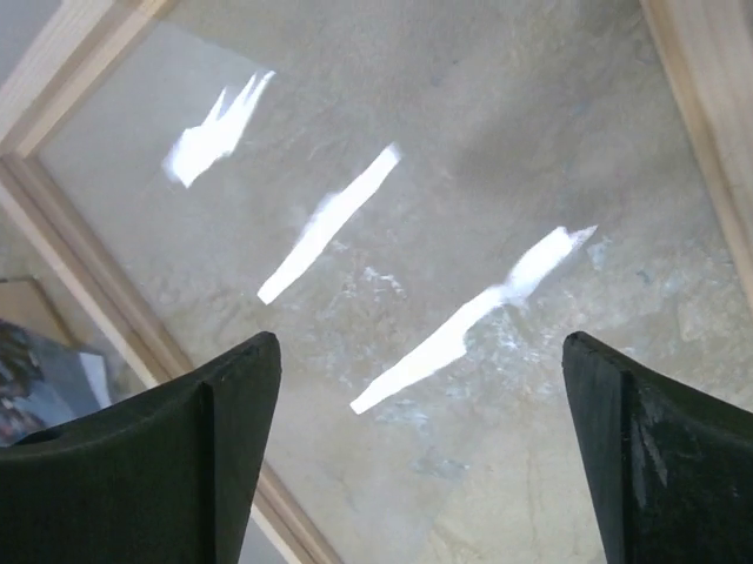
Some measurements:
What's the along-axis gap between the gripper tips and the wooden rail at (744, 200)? That'd be 3.9cm.
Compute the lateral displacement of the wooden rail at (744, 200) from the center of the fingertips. Just about 10.1cm right.
